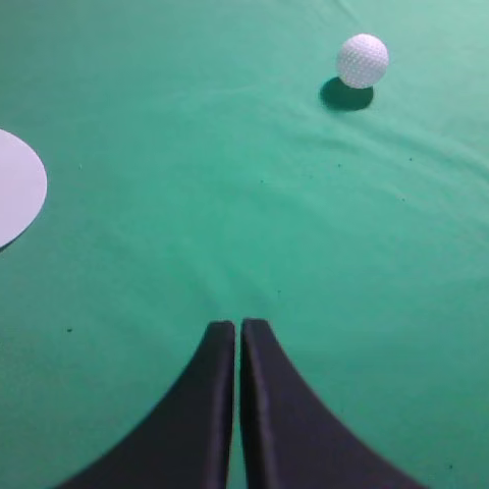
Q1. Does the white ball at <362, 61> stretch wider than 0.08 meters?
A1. no

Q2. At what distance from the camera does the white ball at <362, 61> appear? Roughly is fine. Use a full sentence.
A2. From where the picture was taken, the white ball at <362, 61> is about 38 centimeters away.

